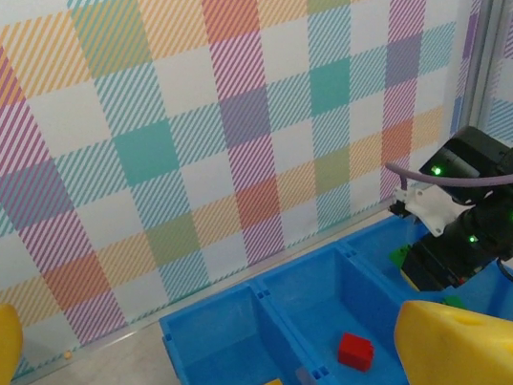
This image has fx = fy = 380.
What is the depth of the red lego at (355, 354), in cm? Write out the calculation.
True span ≈ 4.5 cm
Edges: (351, 367), (361, 337)
Span in the image = √((361 - 351)² + (367 - 337)²) = 32 px
Depth = focal length × true span / span in the image = 380 × 4.5 / 32 = 53.4 cm
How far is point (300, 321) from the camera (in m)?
0.617
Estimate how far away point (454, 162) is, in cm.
39.9
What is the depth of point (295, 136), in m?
0.685
